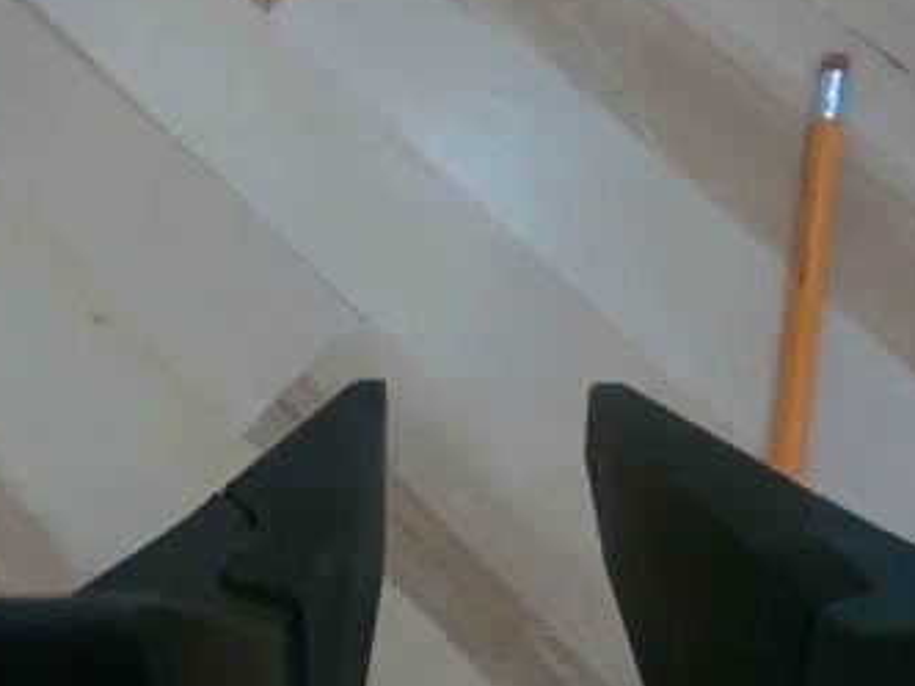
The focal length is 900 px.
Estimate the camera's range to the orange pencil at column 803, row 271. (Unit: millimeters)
239 millimetres.
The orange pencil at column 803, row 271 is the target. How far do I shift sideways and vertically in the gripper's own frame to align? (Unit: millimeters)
96 millimetres to the right, 31 millimetres down.
